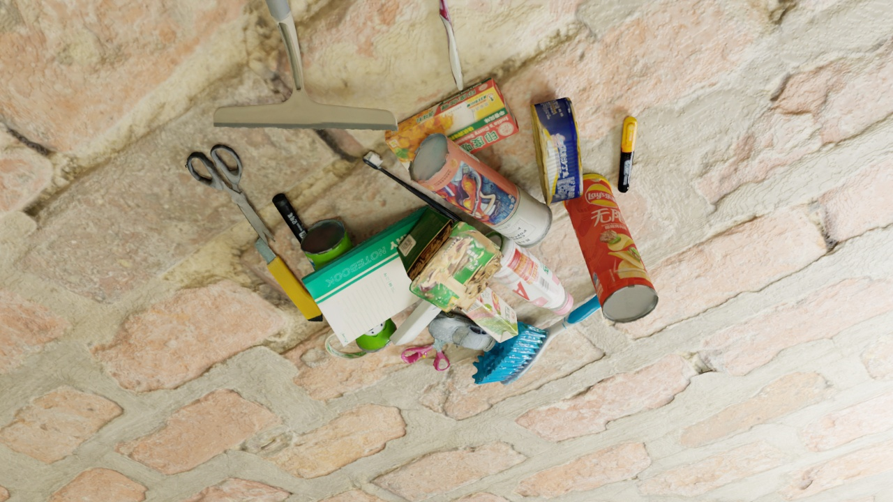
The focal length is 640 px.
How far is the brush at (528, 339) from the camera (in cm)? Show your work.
Opposite edges: (494, 382), (595, 295)
True size across the line of sight: about 22.9 cm
Size in the image = sqrt((595 - 494)^2 + (382 - 295)^2) = 133 px
Depth = focal length * true size / size in the image = 640 * 22.9 / 133 = 110.2 cm
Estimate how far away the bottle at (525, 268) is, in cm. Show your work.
Opposite edges: (491, 240), (569, 294)
True size across the line of sight: about 14.8 cm
Size in the image = sqrt((569 - 491)^2 + (294 - 240)^2) = 95 px
Depth = focal length * true size / size in the image = 640 * 14.8 / 95 = 99.7 cm
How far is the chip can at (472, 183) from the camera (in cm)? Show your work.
Opposite edges: (416, 149), (545, 237)
True size across the line of sight: about 20.5 cm
Size in the image = sqrt((545 - 416)^2 + (237 - 149)^2) = 156 px
Depth = focal length * true size / size in the image = 640 * 20.5 / 156 = 84.1 cm
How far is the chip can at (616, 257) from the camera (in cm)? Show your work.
Opposite edges: (583, 176), (644, 316)
True size across the line of sight: about 20.2 cm
Size in the image = sqrt((644 - 583)^2 + (316 - 176)^2) = 153 px
Depth = focal length * true size / size in the image = 640 * 20.2 / 153 = 84.5 cm
